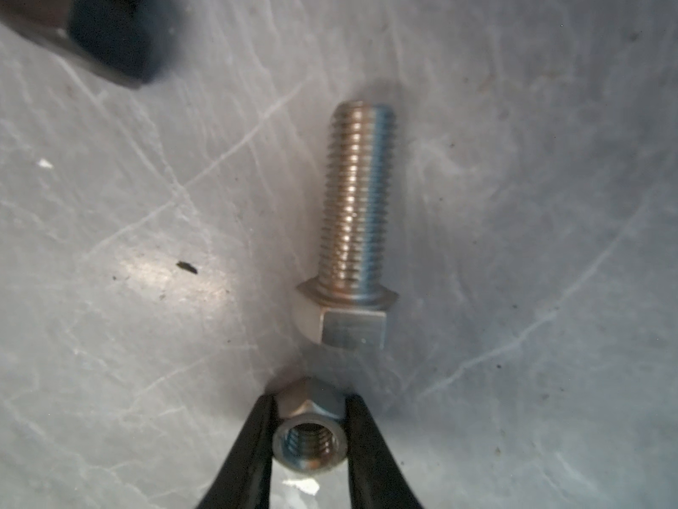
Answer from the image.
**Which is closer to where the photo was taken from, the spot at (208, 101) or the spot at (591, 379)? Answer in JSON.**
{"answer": "spot at (208, 101)"}

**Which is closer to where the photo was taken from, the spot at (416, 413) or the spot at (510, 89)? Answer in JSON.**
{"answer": "spot at (510, 89)"}

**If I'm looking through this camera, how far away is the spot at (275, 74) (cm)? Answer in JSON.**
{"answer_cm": 6.7}

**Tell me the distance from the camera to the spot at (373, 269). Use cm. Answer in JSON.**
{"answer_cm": 6.9}

